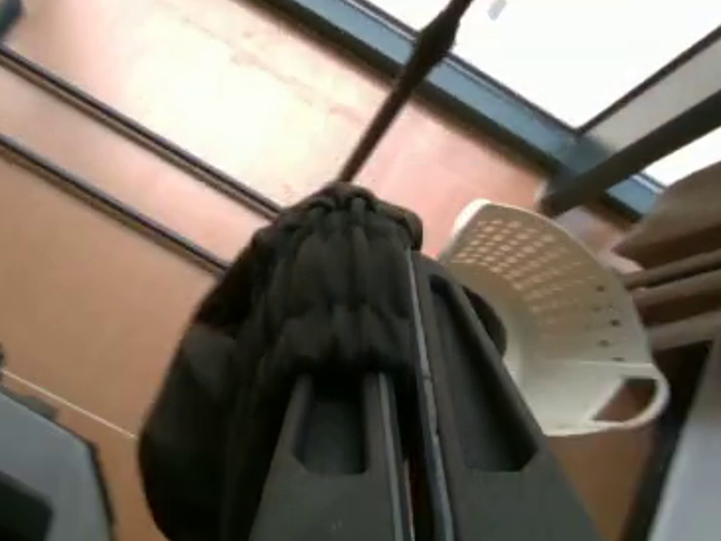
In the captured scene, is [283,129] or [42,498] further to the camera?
[283,129]

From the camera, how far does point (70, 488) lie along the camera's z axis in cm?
89.1

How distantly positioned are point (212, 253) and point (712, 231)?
979 millimetres

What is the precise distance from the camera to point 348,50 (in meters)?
1.489

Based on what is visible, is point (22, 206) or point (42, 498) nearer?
point (42, 498)

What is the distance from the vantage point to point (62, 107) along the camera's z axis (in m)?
1.274

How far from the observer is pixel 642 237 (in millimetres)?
1450

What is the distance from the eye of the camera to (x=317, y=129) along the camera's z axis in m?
1.423

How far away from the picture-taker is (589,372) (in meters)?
1.247

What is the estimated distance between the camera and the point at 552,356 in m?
1.342

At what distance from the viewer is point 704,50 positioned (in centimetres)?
115.1

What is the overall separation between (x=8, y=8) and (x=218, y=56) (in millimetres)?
416

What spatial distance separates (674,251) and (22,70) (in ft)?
4.571

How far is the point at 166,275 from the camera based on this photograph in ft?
4.119

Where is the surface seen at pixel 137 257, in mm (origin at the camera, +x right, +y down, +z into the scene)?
(-441, -24, 1247)

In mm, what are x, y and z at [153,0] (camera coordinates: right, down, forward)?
(-447, -579, 1383)

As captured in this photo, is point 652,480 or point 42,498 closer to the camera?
point 42,498

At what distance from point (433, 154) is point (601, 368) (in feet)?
1.986

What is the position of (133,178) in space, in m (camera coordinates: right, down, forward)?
(-0.458, -0.184, 1.281)

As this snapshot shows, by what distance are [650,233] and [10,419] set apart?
4.230 ft

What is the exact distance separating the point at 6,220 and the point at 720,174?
1.383 meters
